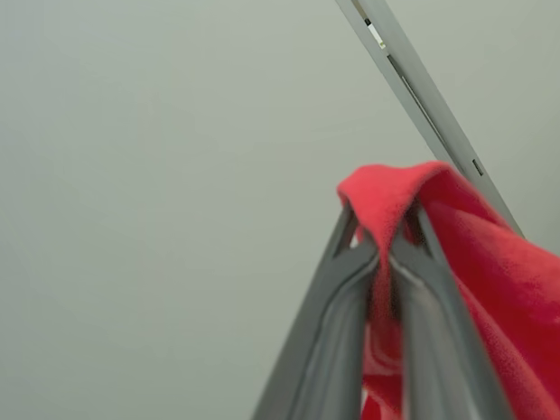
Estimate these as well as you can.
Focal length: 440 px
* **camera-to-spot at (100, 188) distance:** 22.4 inches
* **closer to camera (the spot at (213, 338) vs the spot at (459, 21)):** The spot at (213, 338)
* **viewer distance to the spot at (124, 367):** 22.5 inches
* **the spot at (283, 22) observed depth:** 25.8 inches
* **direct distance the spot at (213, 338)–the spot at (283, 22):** 18.1 inches
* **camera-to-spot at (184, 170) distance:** 23.8 inches
